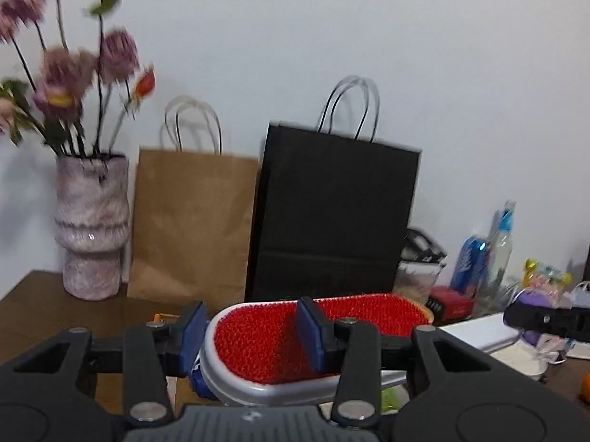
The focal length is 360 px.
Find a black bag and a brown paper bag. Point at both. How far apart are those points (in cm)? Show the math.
Black bag: at (333, 198), depth ~ 56.0 cm
Brown paper bag: at (193, 200), depth ~ 58.8 cm
Gap across the image ~ 22.9 cm
Depth gap = 58.8 - 56.0 = 2.8 cm
Total distance = sqrt(gap across the image**2 + depth gap**2) = sqrt(22.9**2 + 2.8**2) = 23.1 cm
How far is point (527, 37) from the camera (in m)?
0.611
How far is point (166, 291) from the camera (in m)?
0.602
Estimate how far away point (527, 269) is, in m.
0.708
